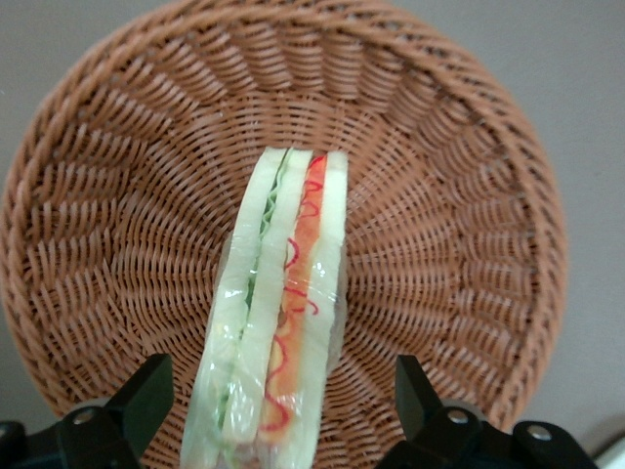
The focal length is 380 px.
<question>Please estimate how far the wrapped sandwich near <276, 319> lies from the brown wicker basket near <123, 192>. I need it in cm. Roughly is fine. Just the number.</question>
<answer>14</answer>
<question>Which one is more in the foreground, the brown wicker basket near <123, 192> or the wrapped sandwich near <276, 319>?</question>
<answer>wrapped sandwich</answer>
